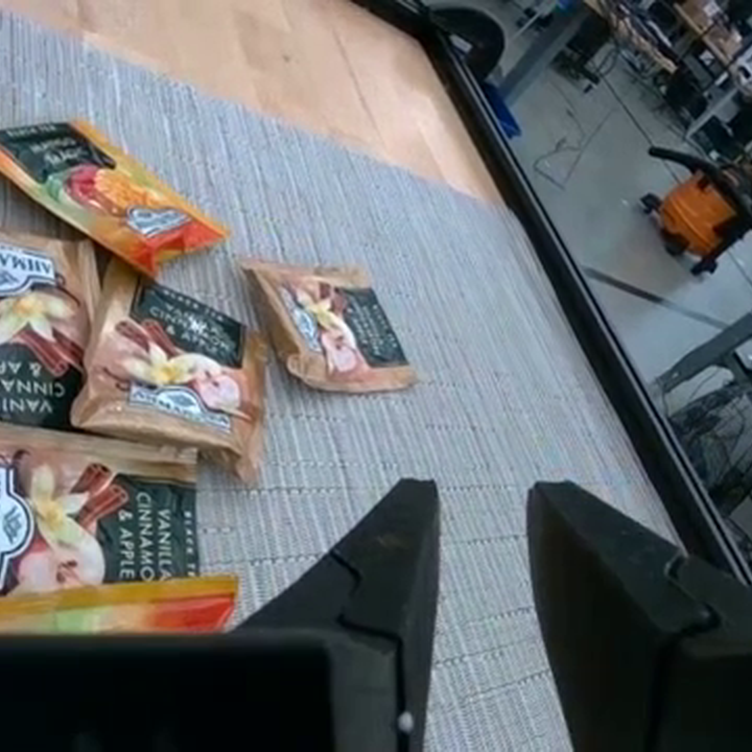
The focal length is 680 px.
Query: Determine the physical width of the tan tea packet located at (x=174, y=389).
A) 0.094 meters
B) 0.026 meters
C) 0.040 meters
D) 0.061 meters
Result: D
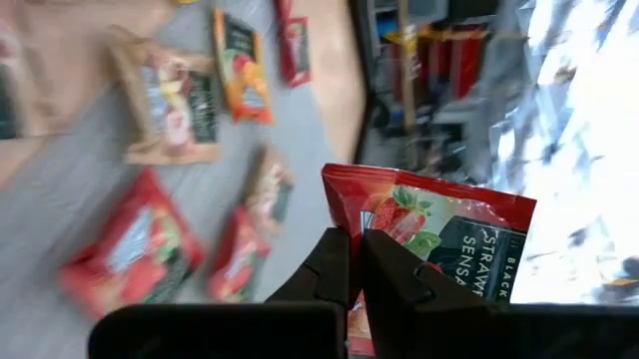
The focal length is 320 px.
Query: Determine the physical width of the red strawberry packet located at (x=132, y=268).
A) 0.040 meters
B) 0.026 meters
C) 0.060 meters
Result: C
